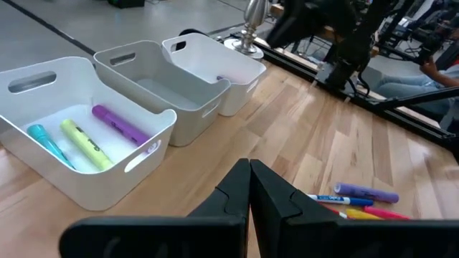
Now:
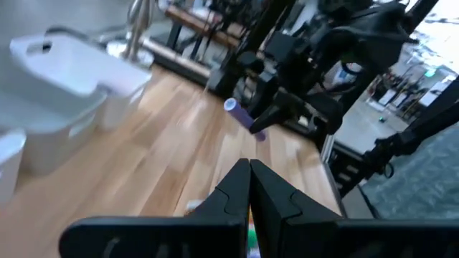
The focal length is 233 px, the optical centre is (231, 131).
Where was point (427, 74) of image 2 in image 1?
out of view
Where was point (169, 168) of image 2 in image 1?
[280, 157]
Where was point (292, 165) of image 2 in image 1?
[419, 173]
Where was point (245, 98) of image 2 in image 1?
[358, 94]
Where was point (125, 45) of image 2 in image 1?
[239, 42]
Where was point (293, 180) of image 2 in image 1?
[421, 191]
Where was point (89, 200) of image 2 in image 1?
[214, 174]
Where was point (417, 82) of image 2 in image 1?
out of view
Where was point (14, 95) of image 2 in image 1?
[161, 84]
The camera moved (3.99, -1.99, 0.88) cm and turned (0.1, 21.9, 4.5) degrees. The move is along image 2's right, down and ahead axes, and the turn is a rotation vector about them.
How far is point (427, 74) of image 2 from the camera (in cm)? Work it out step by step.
Match in image 1: out of view, so can't triangulate
Depth ≈ 408.6 cm
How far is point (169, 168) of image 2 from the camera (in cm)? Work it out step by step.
Match in image 1: (280, 157)
Lens distortion: small
Without the rotation = (280, 157) rotated by (-0.1, -21.9, -4.5) degrees = (192, 157)
Disparity in x = 192 − 169 = 23 px
Pixels from centre = 192 − 231 = -39 px
Depth = (focal length × move right − pixels from centre × move ahead) ÷ disparity = (233 × 3.99 − (-39) × 0.88) ÷ 23 = (929.67 − (-34.32)) ÷ 23 = 963.99 ÷ 23 = 41.9 cm
